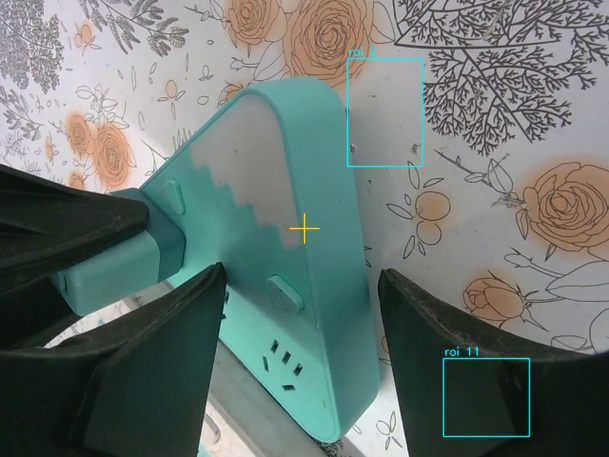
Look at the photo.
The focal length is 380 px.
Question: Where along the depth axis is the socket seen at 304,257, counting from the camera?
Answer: 0.118 m

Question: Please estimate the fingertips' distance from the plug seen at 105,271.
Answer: 0.073 m

